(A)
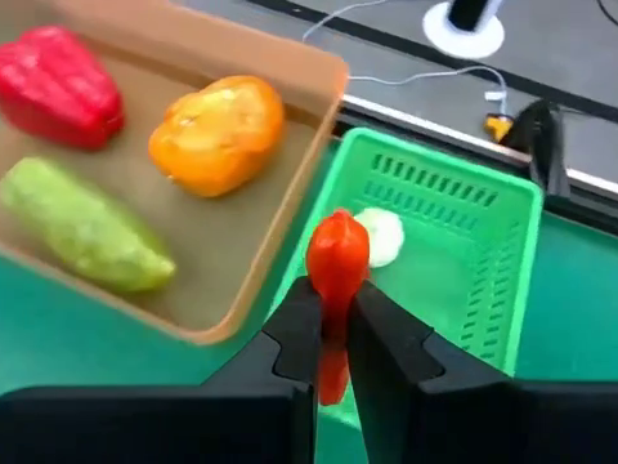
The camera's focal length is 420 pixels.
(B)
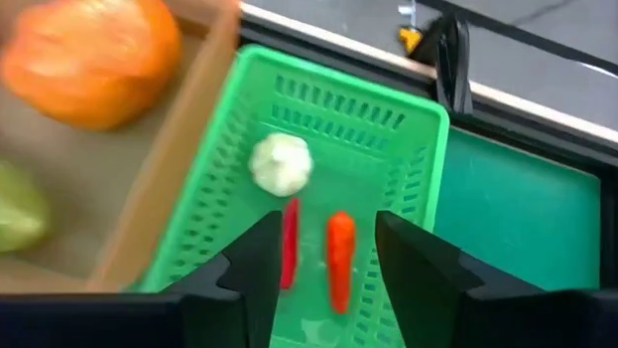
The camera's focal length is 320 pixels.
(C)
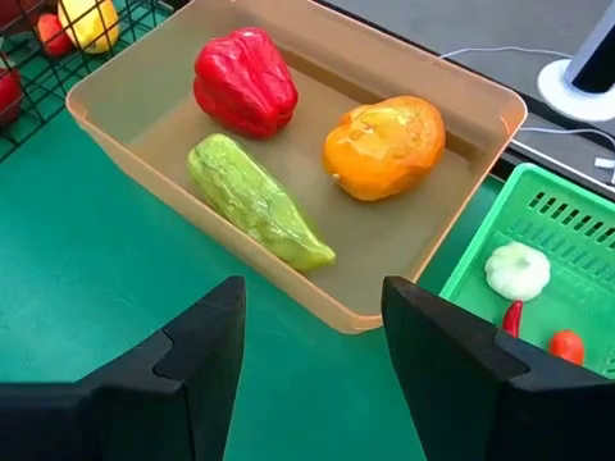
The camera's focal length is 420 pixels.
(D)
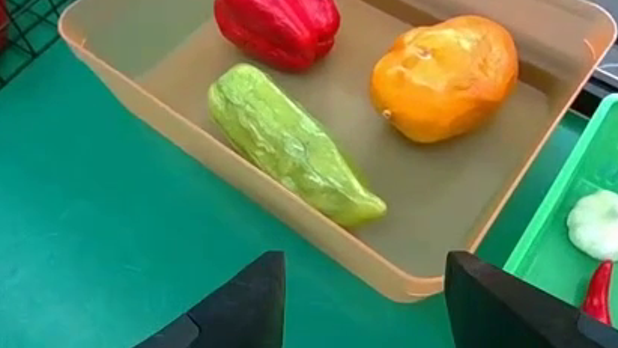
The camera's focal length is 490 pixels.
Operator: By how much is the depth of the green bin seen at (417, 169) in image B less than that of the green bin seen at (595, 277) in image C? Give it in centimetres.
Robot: 10.0 centimetres
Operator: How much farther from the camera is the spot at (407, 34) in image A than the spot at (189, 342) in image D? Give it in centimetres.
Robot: 150.8 centimetres
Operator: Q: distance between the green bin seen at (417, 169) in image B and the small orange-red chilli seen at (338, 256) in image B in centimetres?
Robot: about 6.6 centimetres
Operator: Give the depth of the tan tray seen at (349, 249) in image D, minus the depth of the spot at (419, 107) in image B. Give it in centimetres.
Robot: 4.8 centimetres
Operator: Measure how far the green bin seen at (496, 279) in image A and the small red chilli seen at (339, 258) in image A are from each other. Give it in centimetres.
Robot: about 16.9 centimetres
